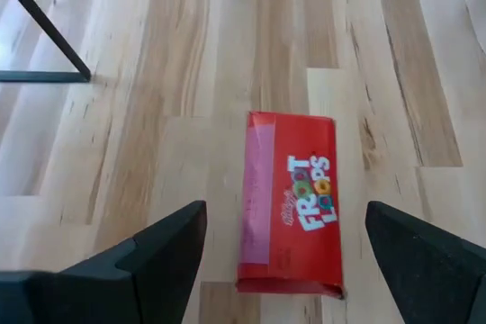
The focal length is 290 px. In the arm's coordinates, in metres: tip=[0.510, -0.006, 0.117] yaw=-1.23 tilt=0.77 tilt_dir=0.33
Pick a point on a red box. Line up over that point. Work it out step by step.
Red box: pixel (291, 251)
Where the gripper would land: (290, 215)
Offset right in the picture ≈ -0.001 m
Offset up in the picture ≈ -0.014 m
Picture right, in the arm's axes = (cos(yaw), sin(yaw)) = (cos(-1.23), sin(-1.23)) = (0.334, -0.942)
Picture up, in the arm's axes = (-sin(yaw), cos(yaw)) = (0.942, 0.334)
Move = offset right × picture right + offset up × picture up = -0.001 × (0.334, -0.942) + (-0.014) × (0.942, 0.334) = (-0.014, -0.004) m
New position = tip + move = (0.510, -0.006) + (-0.014, -0.004) = (0.496, -0.010) m
Length of the move = √((-0.014)² + (-0.004)²) = 0.015 m
Lined up to begin with (within 0.02 m)? 0.015 < 0.02, so yes
